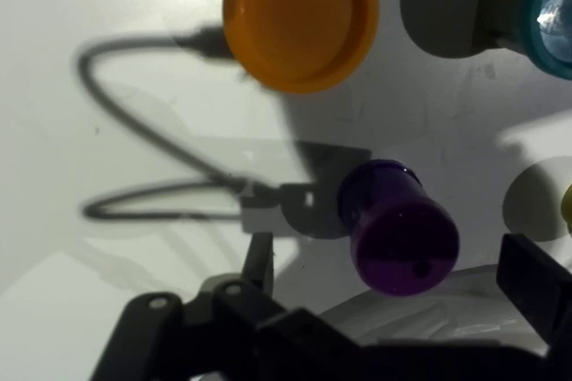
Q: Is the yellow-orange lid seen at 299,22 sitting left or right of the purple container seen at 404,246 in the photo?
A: left
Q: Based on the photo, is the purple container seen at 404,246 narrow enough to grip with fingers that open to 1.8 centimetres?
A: No.
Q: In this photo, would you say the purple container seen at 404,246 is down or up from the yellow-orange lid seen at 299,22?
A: down
